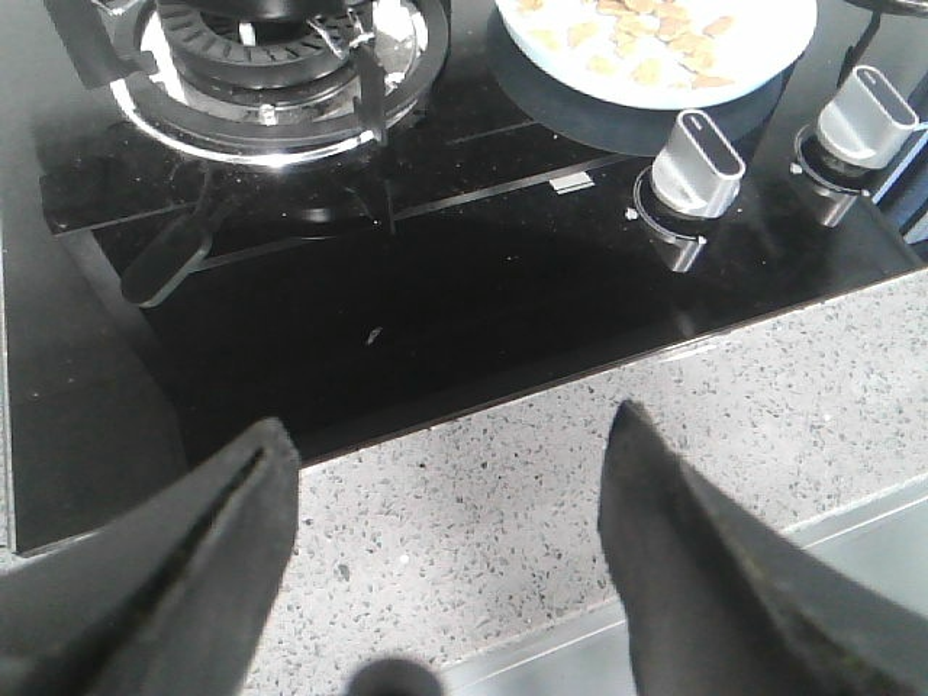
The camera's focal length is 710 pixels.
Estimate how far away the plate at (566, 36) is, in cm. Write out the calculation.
Physical span ~ 14.8 cm
Edge pixels: (527, 55), (798, 55)
Apparent span = 798 - 527 = 271 px
Distance = focal length * physical span / apparent span = 710 * 14.8 / 271 = 38.8 cm
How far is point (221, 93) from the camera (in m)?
0.36
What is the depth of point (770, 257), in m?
0.34
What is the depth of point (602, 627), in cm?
25.9
